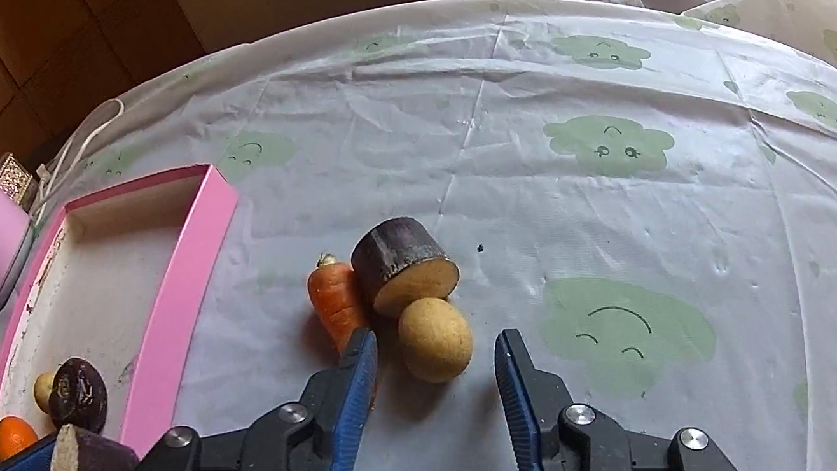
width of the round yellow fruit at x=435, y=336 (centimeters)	2.2
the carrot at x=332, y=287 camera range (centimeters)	14.0
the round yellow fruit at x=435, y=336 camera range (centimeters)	11.9
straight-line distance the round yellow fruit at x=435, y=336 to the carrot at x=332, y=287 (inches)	1.8
